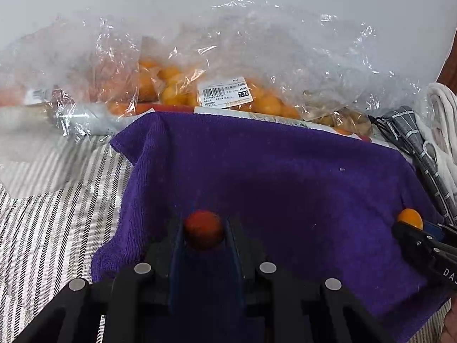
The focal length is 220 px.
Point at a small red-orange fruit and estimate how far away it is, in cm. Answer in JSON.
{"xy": [203, 232], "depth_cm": 11.3}
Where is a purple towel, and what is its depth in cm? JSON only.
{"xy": [278, 173], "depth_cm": 18.9}
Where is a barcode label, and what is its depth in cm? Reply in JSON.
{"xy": [225, 93], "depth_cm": 23.1}
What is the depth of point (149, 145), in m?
0.146
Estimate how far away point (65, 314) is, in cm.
5.3
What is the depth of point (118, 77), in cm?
18.1
